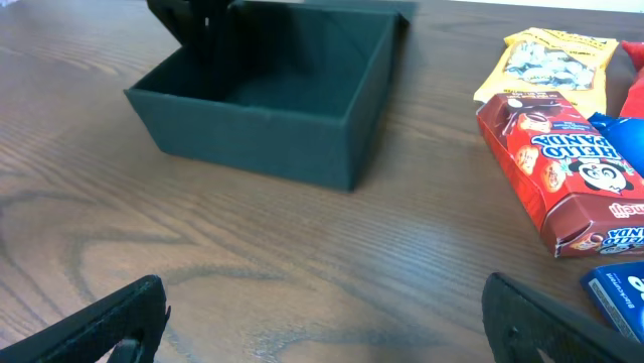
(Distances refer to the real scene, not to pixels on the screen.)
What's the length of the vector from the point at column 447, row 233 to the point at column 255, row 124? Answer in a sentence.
A string stretched from the point at column 447, row 233 to the point at column 255, row 124 would measure 16.8 centimeters.
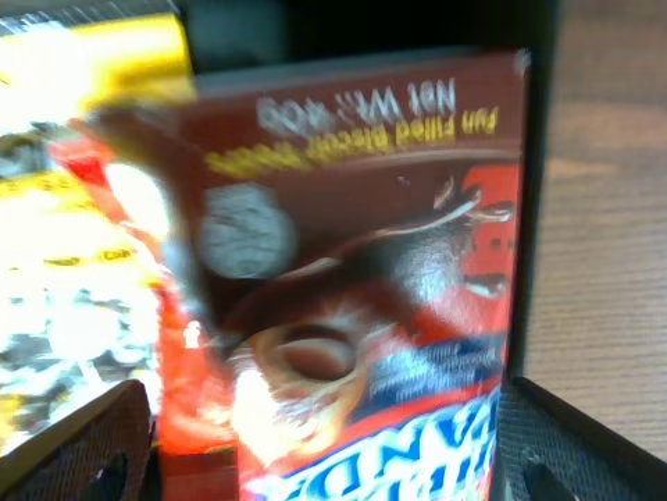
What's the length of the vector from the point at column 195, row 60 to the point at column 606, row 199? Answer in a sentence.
A string stretched from the point at column 195, row 60 to the point at column 606, row 199 would measure 15.2 centimeters.
